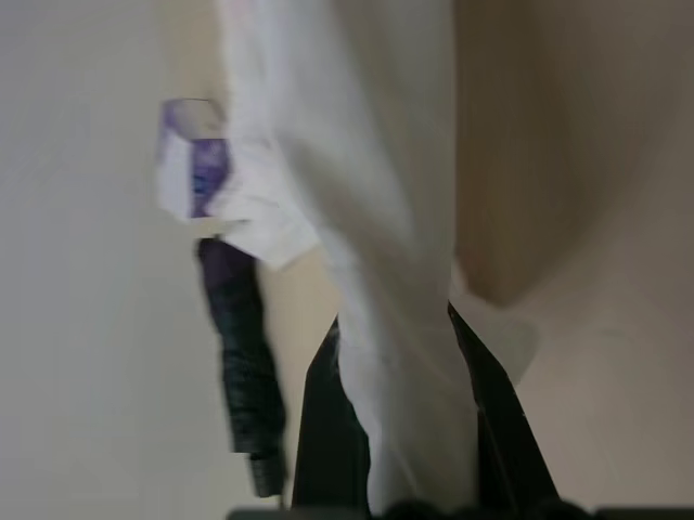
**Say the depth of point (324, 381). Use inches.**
around 2.7 inches

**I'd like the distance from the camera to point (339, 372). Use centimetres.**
around 6.8 centimetres

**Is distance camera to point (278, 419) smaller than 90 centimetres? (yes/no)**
yes

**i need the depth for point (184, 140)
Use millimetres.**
around 451 millimetres

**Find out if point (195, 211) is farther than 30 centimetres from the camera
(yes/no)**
yes

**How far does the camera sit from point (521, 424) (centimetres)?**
around 6.6 centimetres

